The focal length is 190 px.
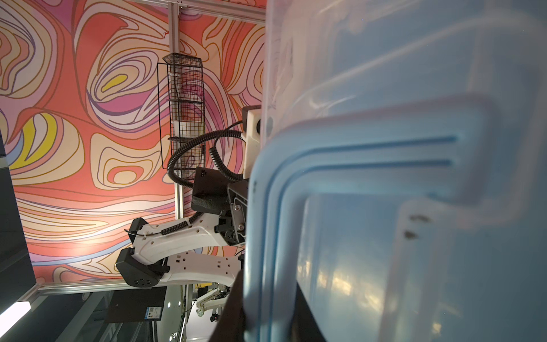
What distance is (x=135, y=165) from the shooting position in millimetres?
733

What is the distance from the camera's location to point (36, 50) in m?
0.61

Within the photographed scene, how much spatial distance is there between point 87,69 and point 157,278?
696mm

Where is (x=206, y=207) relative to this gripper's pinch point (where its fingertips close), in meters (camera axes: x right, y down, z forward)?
(-0.086, 0.003, 0.199)

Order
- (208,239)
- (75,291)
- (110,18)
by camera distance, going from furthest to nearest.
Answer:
1. (75,291)
2. (110,18)
3. (208,239)

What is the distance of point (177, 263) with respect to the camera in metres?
0.45

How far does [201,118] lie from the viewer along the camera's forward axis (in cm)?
73.0

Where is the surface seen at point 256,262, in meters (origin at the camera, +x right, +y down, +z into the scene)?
(-0.002, 0.029, 0.064)

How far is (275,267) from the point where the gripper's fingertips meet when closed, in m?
0.04

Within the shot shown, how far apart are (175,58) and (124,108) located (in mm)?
253

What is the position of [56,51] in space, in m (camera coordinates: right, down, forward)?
(-0.671, -0.365, 0.621)

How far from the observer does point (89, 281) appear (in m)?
0.78

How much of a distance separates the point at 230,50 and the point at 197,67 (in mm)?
144

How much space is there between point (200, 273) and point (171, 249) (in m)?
0.12

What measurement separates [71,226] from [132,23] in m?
0.73

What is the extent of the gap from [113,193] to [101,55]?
1.506 feet

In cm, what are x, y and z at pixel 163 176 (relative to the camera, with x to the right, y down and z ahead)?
(-39.4, 2.2, 76.2)

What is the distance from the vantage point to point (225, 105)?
76.8cm

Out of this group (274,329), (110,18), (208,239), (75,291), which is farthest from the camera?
(75,291)

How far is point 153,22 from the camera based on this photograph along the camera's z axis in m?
0.66

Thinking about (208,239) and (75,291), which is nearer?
(208,239)

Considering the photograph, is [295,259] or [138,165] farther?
[138,165]

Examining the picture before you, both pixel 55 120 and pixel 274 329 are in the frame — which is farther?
pixel 55 120

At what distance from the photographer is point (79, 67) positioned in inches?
25.28

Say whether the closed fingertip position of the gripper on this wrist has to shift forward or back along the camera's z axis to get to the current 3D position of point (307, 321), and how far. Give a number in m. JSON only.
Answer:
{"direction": "back", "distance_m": 0.035}

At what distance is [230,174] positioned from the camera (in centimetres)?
26.0

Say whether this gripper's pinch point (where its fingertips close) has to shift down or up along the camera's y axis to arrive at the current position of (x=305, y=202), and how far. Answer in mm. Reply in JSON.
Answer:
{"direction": "up", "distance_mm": 41}
